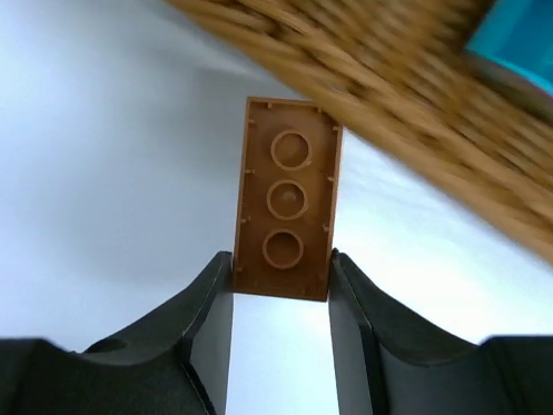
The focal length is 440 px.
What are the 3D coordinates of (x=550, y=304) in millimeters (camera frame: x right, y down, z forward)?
(131, 46, 204)

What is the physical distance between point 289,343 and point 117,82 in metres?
0.142

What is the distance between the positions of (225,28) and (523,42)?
9.0cm

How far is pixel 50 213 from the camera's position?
19.8 centimetres

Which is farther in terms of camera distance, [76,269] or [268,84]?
[76,269]

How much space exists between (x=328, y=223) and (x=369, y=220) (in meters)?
0.060

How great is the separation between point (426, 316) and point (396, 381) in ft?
0.524

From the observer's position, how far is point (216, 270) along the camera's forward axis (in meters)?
0.122

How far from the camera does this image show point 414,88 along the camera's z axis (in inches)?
6.67

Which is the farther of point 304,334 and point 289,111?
point 304,334

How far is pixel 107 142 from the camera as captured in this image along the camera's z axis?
0.186 m

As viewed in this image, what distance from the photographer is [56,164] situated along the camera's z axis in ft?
0.625

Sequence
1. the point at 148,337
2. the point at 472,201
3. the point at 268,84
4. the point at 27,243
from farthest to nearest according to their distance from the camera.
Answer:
the point at 27,243, the point at 268,84, the point at 472,201, the point at 148,337

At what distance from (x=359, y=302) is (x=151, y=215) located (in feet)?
0.410

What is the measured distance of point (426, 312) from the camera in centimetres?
20.8

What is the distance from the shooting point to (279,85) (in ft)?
0.577

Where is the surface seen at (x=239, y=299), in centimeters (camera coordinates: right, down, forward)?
(-1.7, 4.4, 21.0)

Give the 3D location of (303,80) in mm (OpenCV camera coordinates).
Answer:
(7, -35, 120)

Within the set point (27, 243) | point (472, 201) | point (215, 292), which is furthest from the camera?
point (27, 243)

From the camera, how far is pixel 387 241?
19.6 cm

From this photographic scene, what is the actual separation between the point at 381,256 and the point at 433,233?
2.5cm

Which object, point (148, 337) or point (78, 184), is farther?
point (78, 184)

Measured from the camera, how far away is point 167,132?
184 millimetres
